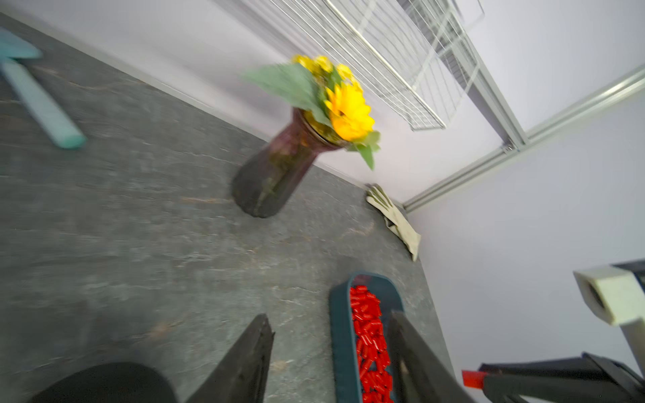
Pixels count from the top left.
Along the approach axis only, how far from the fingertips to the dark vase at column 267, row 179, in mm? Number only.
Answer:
277
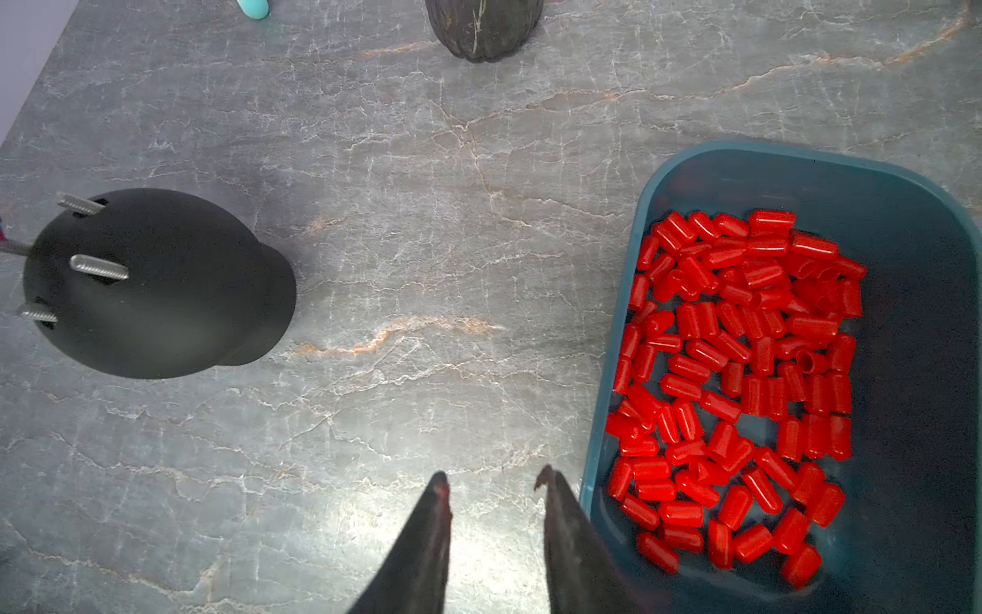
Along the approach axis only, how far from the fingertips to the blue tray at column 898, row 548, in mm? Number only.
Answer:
41
